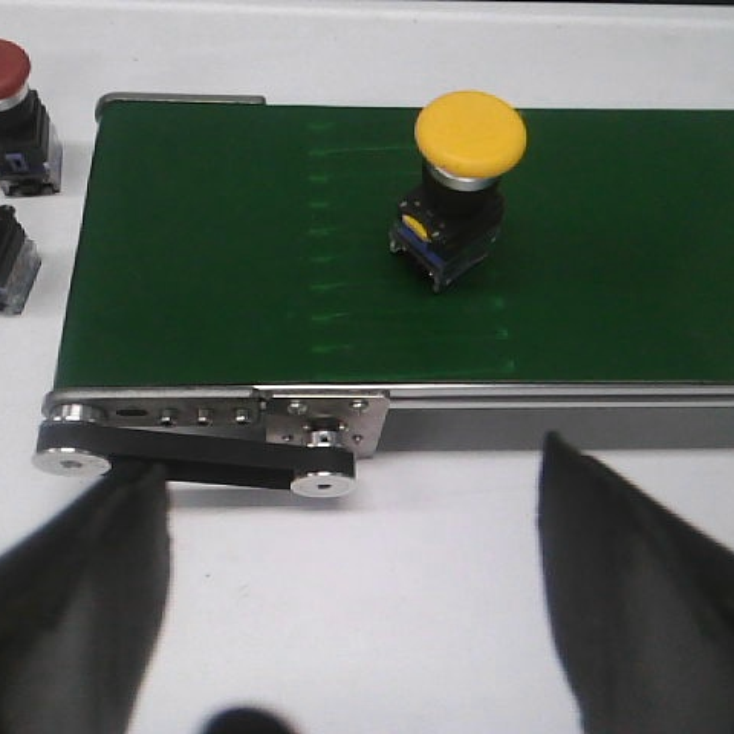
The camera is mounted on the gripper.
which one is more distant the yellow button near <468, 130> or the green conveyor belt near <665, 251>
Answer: That's the green conveyor belt.
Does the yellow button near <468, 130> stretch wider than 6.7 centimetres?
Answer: No
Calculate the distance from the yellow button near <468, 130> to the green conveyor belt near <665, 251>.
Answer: roughly 123 millimetres
